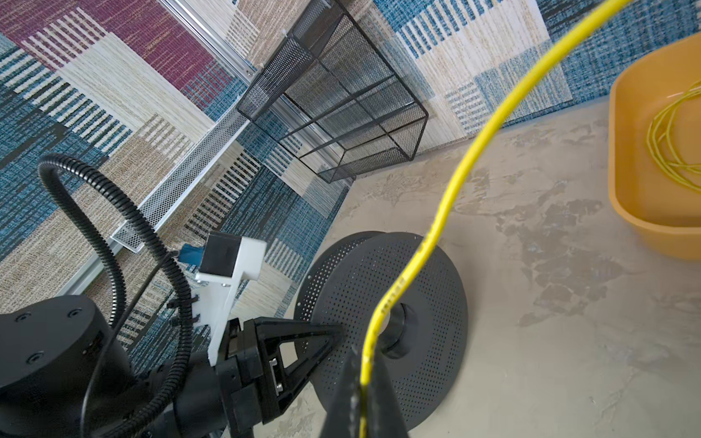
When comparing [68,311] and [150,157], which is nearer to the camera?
[68,311]

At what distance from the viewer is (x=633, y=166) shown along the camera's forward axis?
311 mm

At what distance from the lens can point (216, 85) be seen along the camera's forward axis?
2.482ft

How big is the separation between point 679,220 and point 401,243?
0.907ft

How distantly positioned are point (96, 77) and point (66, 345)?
0.694 metres

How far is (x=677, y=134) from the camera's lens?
0.304 metres

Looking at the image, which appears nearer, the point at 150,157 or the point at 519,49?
the point at 519,49

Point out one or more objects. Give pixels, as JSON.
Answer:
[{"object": "yellow cable", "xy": [457, 178]}]

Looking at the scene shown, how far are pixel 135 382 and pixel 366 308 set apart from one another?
18.5cm

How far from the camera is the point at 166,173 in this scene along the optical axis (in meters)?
0.686

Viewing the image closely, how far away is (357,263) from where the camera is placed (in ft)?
0.938

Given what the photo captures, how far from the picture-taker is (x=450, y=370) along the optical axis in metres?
0.331

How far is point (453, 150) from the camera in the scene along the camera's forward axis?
0.609m

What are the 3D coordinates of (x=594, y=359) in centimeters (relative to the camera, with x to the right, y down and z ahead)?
(23.2, 12.5, 26.1)

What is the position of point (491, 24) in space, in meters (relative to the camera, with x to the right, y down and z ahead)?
(0.229, -0.295, 0.436)

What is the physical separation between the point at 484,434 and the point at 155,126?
2.685 ft

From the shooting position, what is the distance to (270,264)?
81.4 centimetres
